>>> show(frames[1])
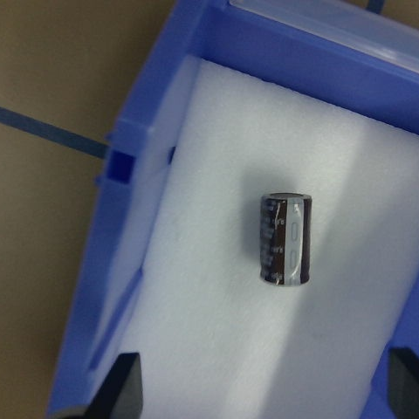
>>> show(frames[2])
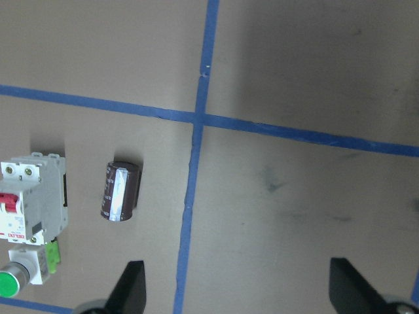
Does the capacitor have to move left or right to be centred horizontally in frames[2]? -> Right
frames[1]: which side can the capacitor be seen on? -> Right
